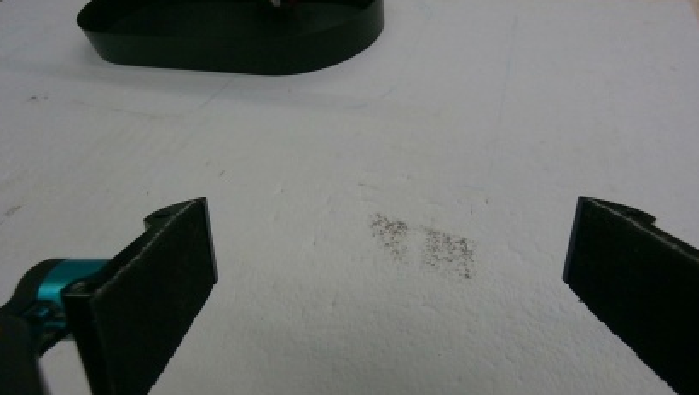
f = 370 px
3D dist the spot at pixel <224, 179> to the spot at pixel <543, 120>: 194 millimeters
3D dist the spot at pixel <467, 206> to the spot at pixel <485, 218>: 10 millimeters
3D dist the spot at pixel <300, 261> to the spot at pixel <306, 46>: 173 millimeters
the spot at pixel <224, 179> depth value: 219 millimeters
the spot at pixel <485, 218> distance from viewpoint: 180 millimeters
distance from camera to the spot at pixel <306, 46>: 274 millimeters
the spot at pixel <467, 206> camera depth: 186 millimeters
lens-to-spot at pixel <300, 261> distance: 175 millimeters
